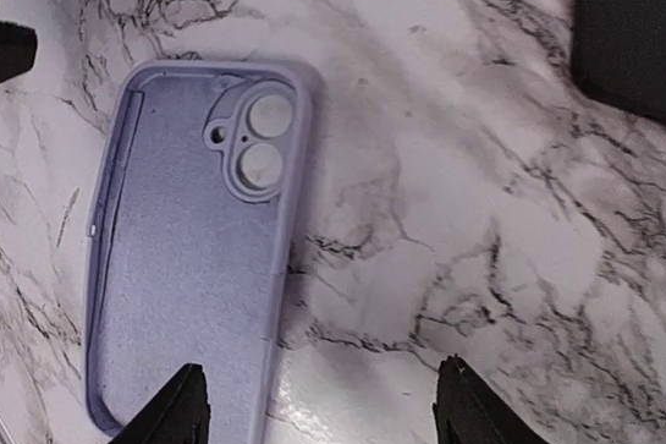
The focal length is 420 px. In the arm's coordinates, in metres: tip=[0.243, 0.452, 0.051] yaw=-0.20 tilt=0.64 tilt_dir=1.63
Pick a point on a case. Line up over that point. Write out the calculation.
Case: pixel (186, 262)
Spot straight below the gripper: (344, 348)
Offset right in the image ≈ -0.056 m
Offset up in the image ≈ 0.028 m
Image right, in the arm's axes = (cos(yaw), sin(yaw)) = (cos(-0.20), sin(-0.20)) = (0.980, -0.199)
Image up, in the arm's axes = (-sin(yaw), cos(yaw)) = (0.199, 0.980)
Move = offset right × image right + offset up × image up = -0.056 × (0.980, -0.199) + 0.028 × (0.199, 0.980) = (-0.049, 0.039) m
Goal = tip + move = (0.243, 0.452) + (-0.049, 0.039) = (0.194, 0.491) m
Distance to move = √((-0.049)² + 0.039²) = 0.063 m
Lined up before the move (within 0.02 m)? 0.063 ≥ 0.02, so no
